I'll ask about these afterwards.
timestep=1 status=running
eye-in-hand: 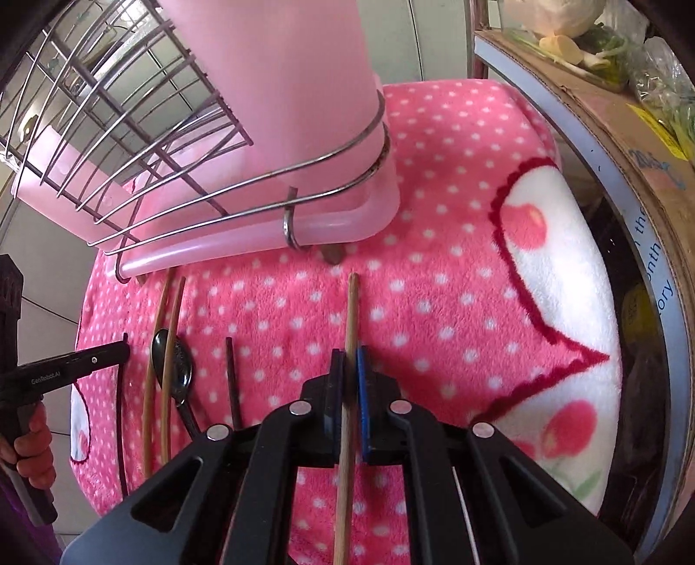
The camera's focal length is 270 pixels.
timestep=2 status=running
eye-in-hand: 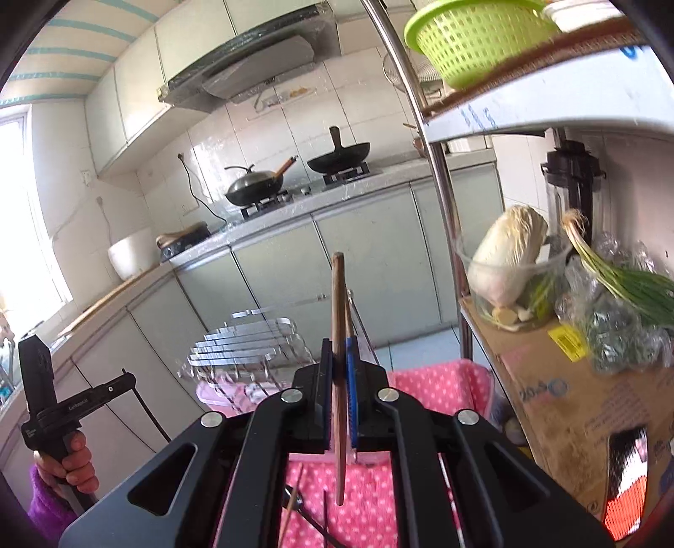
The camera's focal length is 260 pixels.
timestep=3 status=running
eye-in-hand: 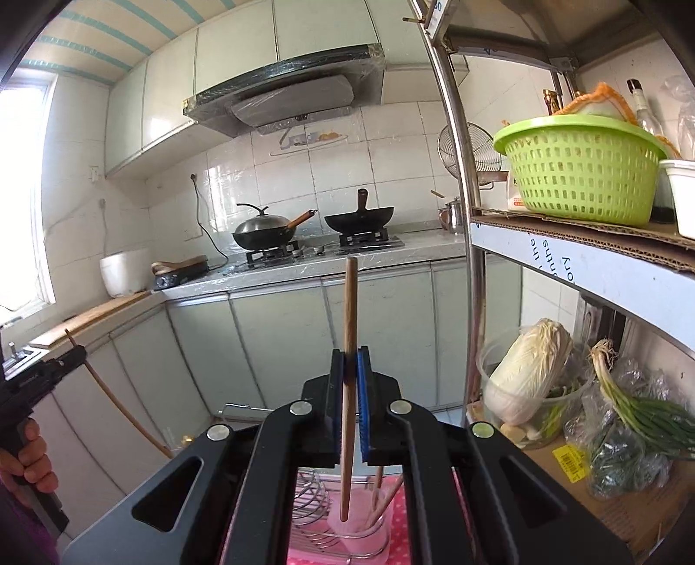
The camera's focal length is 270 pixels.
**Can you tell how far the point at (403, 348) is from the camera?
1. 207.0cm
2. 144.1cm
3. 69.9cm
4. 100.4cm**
4

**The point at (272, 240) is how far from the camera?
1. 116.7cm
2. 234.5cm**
1

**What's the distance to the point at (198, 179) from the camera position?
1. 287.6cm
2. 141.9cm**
2

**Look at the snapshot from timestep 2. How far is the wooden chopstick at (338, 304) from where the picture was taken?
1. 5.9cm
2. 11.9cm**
2

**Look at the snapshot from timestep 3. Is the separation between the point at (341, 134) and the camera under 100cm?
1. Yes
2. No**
2

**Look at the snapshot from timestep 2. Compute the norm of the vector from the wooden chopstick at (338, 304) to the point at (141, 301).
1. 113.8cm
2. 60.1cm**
1

